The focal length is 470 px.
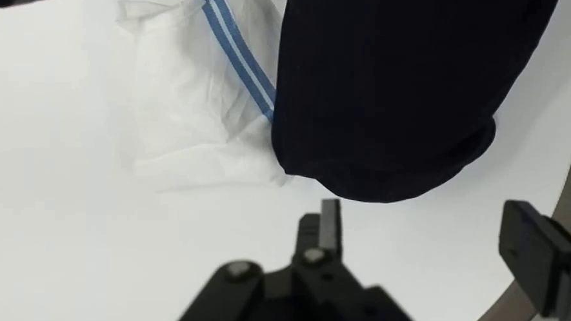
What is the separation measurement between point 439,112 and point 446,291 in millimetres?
255

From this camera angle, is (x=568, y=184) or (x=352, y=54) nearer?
(x=352, y=54)

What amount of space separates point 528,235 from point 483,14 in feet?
0.922

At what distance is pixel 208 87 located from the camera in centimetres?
46.6

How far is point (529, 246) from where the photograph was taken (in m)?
0.141

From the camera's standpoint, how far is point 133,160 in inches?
21.40

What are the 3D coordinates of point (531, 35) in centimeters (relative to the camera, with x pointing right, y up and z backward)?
(20.6, 10.5, -38.1)

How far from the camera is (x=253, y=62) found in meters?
0.455

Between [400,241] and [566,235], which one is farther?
[400,241]

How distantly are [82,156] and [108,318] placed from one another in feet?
0.755

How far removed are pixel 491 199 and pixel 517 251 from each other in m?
0.378

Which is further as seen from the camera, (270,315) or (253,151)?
(253,151)

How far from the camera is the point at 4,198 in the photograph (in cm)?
59.4

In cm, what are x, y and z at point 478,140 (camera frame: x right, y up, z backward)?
(19.0, 2.0, -45.0)

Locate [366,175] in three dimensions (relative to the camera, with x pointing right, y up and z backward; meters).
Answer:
(0.081, -0.015, -0.469)

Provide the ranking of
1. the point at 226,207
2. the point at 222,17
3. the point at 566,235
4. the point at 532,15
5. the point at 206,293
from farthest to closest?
1. the point at 226,207
2. the point at 222,17
3. the point at 532,15
4. the point at 566,235
5. the point at 206,293

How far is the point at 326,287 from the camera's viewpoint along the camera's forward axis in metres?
0.109

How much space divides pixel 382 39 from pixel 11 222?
49.3 cm

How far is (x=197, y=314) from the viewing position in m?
0.101

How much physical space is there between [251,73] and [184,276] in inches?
11.04

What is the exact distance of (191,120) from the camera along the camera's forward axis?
1.610ft

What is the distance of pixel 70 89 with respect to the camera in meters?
0.521

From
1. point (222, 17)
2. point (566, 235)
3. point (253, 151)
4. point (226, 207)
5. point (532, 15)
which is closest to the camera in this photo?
point (566, 235)
